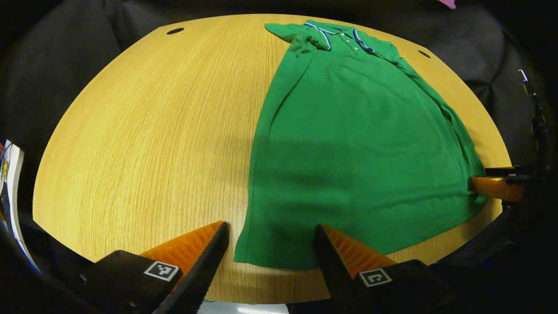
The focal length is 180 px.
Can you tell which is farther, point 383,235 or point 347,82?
point 347,82

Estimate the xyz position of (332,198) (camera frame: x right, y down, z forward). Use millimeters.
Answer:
(48, 43, 147)

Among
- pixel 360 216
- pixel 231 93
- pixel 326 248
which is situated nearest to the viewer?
pixel 326 248

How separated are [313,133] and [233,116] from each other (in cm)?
9.1

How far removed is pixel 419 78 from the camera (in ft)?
0.761

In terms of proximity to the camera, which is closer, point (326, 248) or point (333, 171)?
point (326, 248)

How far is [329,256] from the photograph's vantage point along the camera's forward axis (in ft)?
0.308

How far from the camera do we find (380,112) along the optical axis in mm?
191

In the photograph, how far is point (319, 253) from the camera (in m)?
0.114

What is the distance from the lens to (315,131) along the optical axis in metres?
0.175

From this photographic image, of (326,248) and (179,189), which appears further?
(179,189)

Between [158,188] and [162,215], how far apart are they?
33 mm

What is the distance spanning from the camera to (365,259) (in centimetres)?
7.7

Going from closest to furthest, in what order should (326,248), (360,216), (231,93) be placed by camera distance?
(326,248) < (360,216) < (231,93)

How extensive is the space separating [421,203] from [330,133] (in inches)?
5.77

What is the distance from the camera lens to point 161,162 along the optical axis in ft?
0.516

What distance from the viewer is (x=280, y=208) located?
0.142 metres

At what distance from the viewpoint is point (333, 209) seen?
5.66 inches

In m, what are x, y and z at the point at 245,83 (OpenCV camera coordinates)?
(-0.047, -0.112, 0.211)

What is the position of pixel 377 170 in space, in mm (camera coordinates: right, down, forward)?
(105, 16, 162)

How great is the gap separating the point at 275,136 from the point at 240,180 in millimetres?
60

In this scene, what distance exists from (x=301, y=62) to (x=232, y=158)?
19.5 centimetres

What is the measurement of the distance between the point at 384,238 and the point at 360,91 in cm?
21.2
